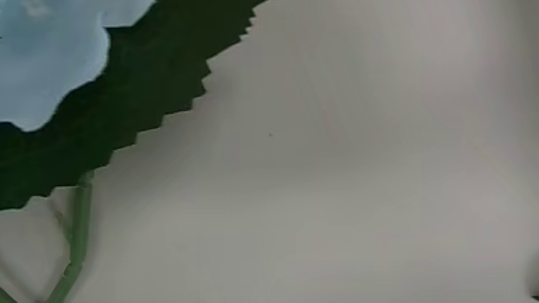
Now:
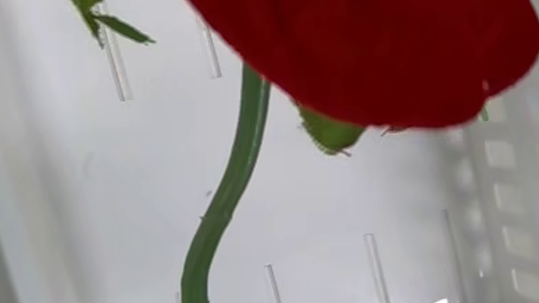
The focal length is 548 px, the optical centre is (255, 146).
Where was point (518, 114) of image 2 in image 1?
out of view
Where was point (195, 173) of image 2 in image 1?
out of view
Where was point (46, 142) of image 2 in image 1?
out of view
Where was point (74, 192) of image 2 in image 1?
out of view
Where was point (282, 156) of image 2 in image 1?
out of view
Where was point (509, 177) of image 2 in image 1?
out of view
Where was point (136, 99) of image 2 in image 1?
out of view
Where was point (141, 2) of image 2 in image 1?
out of view
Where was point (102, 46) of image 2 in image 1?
out of view
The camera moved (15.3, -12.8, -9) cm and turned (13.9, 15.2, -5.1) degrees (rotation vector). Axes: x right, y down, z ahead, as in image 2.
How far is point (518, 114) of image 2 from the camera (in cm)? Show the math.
Match in image 1: out of view, so can't triangulate
Depth by eye: about 26.7 cm
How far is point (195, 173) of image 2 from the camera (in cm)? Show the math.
Match in image 1: out of view, so can't triangulate
Depth by eye: about 28.4 cm
